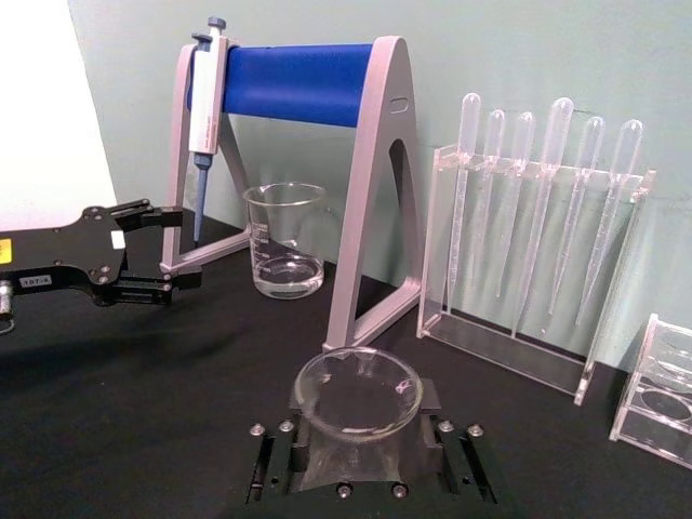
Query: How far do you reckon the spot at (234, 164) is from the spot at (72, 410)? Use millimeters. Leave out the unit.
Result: 354
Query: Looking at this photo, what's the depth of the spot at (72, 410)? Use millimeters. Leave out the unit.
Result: 336
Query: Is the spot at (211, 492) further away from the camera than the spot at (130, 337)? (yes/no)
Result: No
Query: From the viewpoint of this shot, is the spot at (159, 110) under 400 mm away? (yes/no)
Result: No
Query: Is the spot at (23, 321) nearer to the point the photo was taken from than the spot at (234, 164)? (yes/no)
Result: Yes
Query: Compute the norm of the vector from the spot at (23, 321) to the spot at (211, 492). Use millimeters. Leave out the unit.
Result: 320
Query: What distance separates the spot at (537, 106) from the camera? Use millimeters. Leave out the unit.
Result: 358
